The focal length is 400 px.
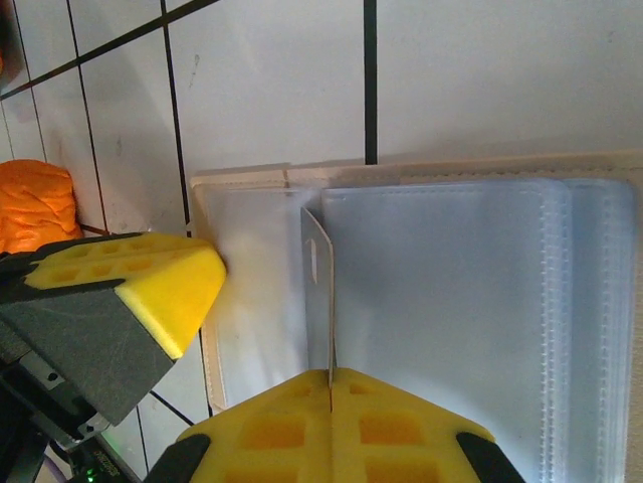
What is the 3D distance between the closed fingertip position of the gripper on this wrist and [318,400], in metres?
0.02

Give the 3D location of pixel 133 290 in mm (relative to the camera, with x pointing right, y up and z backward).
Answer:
(-60, -14, -125)

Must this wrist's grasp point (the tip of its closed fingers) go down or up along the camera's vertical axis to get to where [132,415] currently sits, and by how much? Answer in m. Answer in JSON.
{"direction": "down", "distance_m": 0.089}

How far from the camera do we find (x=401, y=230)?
10.5cm

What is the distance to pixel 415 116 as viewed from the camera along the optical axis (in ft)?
0.31

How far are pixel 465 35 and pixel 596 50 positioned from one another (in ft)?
0.08

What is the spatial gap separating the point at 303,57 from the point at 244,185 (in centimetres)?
5.0

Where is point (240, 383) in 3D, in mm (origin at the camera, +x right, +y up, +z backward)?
(-36, -61, -176)

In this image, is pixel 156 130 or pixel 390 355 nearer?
pixel 390 355

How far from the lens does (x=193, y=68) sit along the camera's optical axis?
0.15m

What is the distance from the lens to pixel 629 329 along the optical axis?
2.97 inches

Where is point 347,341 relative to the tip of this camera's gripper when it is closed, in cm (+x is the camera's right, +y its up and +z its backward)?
(0.6, 0.5, -3.1)

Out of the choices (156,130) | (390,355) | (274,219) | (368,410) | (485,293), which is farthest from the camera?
(156,130)

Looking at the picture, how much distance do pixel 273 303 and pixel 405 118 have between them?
3.21 inches

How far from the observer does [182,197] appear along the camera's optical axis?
17.6cm

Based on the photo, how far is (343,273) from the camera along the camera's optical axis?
121 millimetres

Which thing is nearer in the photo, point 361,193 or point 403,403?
point 403,403

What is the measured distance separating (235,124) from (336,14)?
0.176 feet

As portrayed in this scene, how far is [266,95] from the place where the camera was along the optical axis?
128 mm

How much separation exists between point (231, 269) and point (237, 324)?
24 millimetres

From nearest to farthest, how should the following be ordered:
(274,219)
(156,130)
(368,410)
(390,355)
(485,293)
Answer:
(368,410) → (485,293) → (390,355) → (274,219) → (156,130)

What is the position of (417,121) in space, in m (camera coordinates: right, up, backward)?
(0.023, 0.030, -0.096)

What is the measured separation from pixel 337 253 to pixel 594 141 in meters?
0.07

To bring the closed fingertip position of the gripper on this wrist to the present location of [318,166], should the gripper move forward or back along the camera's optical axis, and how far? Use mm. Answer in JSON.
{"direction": "forward", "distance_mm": 26}

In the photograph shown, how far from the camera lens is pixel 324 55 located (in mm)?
110

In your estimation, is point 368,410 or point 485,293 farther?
point 485,293

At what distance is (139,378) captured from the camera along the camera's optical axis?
137 mm
